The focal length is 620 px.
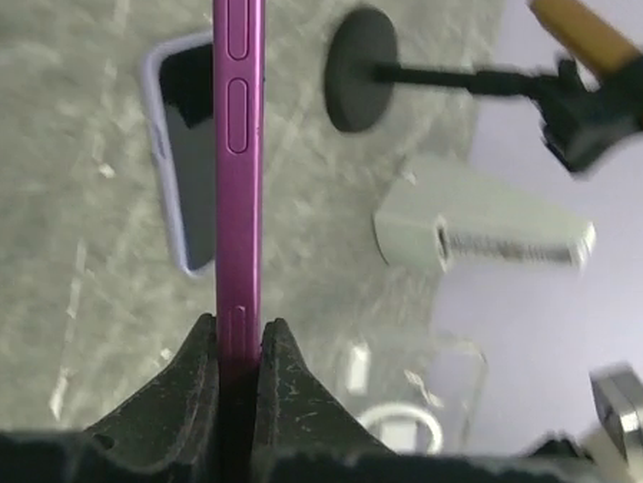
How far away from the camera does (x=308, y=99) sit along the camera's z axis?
1.658 ft

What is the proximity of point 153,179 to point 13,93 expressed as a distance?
0.106 metres

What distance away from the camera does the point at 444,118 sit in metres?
0.749

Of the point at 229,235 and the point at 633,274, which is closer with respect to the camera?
the point at 229,235

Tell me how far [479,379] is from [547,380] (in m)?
0.090

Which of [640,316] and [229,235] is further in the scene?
[640,316]

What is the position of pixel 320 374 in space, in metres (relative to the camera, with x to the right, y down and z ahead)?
(-0.002, 0.135, 0.627)

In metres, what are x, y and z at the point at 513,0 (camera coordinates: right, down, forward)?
(0.256, -0.323, 0.855)

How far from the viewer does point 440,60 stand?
70.2 cm

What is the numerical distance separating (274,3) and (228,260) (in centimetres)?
38.0

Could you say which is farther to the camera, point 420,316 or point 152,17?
point 420,316

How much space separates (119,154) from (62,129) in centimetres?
4.1

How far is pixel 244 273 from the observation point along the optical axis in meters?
0.108

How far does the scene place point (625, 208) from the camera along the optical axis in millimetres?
783

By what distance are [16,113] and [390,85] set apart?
361mm

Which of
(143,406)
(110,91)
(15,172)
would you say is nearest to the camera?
(143,406)

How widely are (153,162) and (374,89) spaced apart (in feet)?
0.817

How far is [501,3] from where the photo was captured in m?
0.830

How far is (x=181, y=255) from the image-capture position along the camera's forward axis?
40.9 centimetres

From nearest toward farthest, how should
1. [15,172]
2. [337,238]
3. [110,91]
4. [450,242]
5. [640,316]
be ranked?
[15,172]
[110,91]
[337,238]
[450,242]
[640,316]

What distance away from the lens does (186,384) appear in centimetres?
9.7

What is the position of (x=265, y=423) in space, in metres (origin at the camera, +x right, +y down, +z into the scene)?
(-0.008, 0.025, 0.083)

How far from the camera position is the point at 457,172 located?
0.662m
